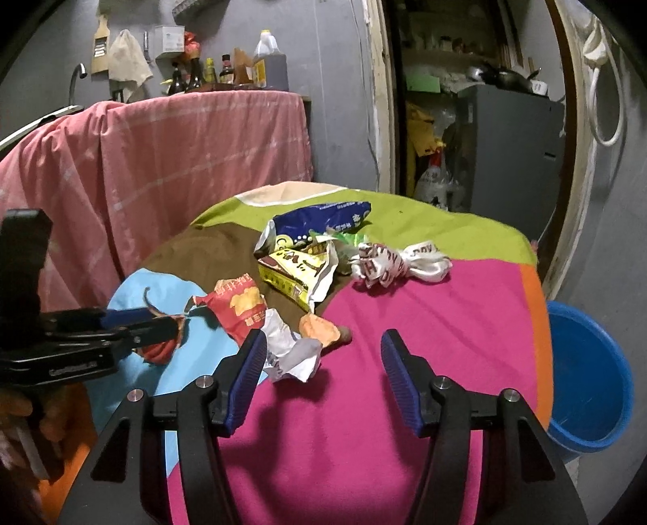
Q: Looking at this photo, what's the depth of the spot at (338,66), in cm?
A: 57.0 cm
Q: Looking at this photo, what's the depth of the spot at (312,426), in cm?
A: 11.6 cm
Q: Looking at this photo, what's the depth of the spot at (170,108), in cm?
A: 27.7 cm
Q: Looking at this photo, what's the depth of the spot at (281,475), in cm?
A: 9.2 cm
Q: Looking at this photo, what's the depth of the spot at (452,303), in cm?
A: 18.1 cm
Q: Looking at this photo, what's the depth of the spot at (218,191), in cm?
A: 43.0 cm
